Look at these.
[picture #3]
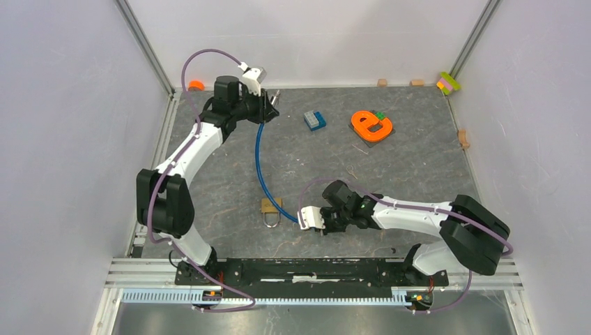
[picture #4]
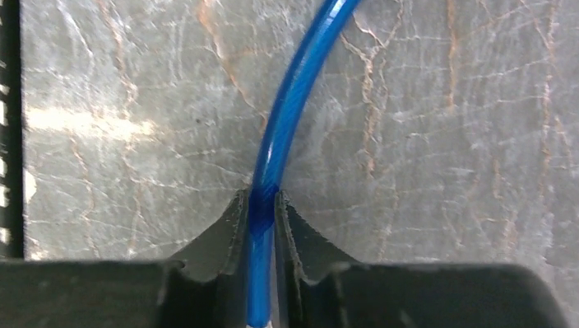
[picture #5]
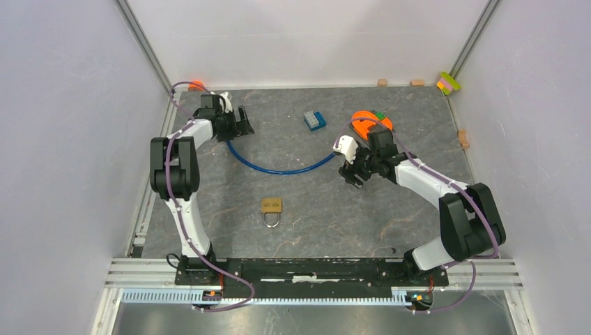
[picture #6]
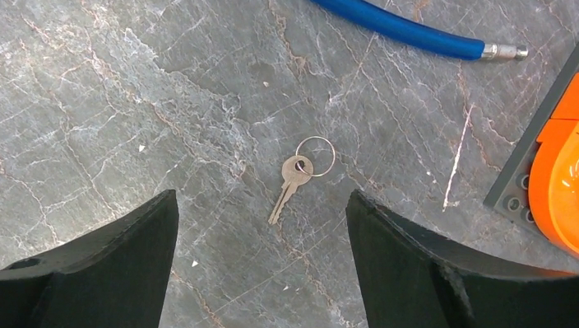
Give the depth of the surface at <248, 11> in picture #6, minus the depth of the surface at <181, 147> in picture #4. 5 centimetres.
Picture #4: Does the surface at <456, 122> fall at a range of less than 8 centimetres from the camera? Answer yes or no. No.
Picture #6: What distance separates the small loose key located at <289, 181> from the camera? 20 centimetres.
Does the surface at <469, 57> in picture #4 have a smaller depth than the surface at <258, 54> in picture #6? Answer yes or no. Yes.
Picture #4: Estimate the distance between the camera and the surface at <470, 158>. 17 centimetres.
